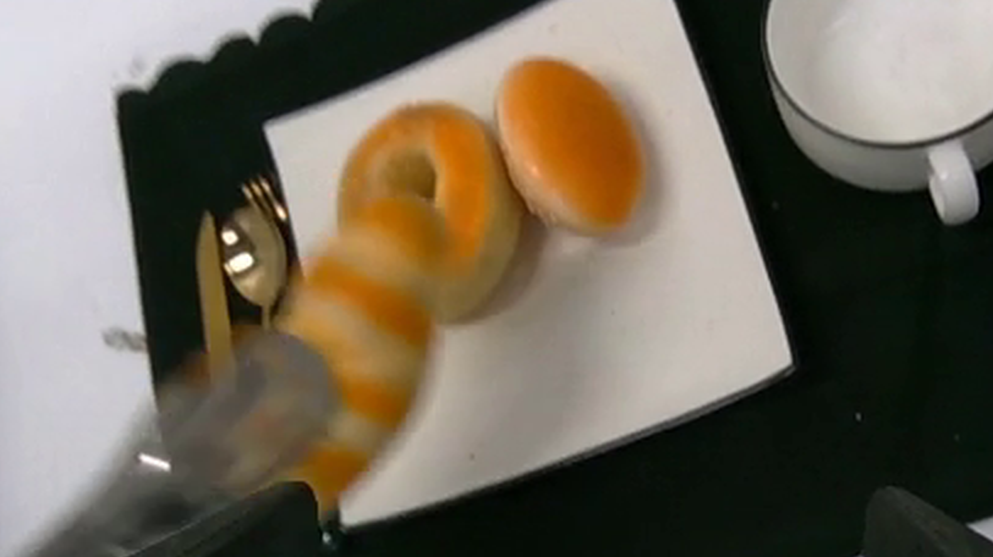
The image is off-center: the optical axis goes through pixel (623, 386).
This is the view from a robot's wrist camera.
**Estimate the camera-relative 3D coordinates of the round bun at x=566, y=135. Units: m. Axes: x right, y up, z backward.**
[-0.023, 0.101, -0.388]

